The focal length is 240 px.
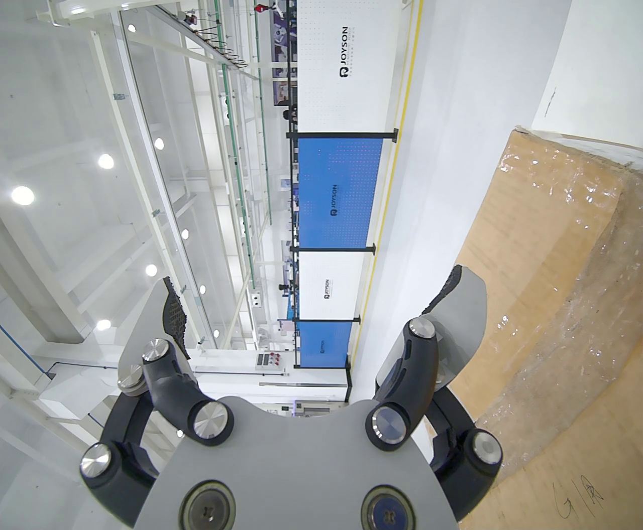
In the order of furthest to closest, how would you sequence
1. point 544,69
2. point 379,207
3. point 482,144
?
point 379,207, point 482,144, point 544,69

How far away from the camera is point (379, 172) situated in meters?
2.82

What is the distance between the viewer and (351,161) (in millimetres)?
2722

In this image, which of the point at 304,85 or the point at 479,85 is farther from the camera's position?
the point at 304,85

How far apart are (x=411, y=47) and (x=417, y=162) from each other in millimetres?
1114

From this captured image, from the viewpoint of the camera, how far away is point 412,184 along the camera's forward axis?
2218mm

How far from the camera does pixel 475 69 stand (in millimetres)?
1305

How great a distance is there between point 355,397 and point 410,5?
204.45 inches

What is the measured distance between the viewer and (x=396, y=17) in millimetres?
2016

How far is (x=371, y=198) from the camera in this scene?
9.735 feet

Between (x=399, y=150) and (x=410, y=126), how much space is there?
30.3 centimetres

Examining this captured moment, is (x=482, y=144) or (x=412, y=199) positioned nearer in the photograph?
(x=482, y=144)

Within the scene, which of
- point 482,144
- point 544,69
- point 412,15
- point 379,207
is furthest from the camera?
point 379,207

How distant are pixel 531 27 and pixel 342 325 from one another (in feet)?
13.17

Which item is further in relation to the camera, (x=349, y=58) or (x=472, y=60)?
(x=349, y=58)

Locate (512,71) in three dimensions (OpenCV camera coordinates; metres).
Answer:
(0.991, -0.925, 1.042)

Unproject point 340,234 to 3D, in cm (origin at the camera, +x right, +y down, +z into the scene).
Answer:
(40.8, -35.1, 322.7)

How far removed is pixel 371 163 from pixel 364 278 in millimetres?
1669

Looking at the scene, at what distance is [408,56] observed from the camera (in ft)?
7.08

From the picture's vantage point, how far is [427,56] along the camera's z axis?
1.93m

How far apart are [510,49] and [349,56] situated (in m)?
1.59

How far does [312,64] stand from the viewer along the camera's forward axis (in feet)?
7.30

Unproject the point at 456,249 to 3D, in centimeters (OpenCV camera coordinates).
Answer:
(95.4, -7.6, 152.0)
